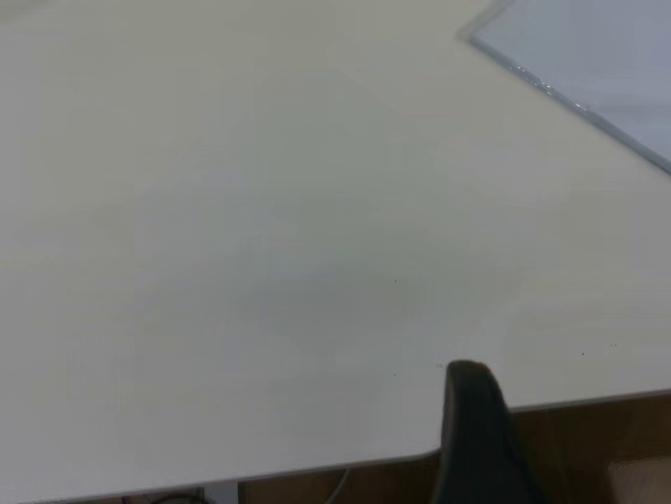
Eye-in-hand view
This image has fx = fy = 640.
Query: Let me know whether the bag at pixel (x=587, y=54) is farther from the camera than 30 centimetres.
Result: Yes
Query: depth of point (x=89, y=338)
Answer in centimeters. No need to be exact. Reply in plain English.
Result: The depth at point (x=89, y=338) is 49 centimetres.
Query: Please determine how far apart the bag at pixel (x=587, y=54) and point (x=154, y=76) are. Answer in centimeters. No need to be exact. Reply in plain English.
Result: The Euclidean distance from the bag at pixel (x=587, y=54) to point (x=154, y=76) measures 40 centimetres.
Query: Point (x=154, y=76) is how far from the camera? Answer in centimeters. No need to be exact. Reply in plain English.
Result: The camera is separated from point (x=154, y=76) by 60 centimetres.
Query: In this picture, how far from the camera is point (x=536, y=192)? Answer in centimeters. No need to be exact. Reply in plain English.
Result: Seen from the camera, point (x=536, y=192) lies at a depth of 54 centimetres.
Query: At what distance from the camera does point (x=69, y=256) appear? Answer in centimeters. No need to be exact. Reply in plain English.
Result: The camera sees point (x=69, y=256) at a depth of 52 centimetres.
